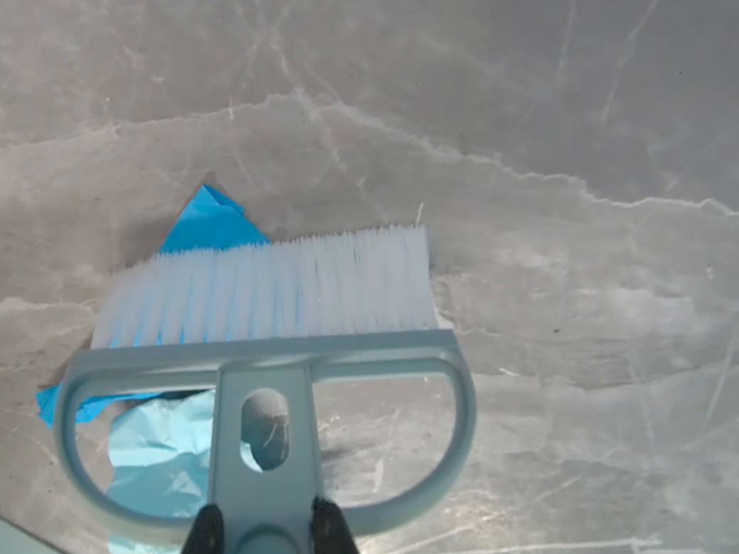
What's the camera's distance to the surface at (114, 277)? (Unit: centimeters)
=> 15.4 cm
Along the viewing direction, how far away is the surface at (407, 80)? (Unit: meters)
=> 0.158 m
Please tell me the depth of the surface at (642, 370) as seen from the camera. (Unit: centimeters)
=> 17.9 cm
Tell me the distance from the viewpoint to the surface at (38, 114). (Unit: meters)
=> 0.145 m
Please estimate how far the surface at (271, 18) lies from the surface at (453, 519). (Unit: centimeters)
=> 17.0 cm
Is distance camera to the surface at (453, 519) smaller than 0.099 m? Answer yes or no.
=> No
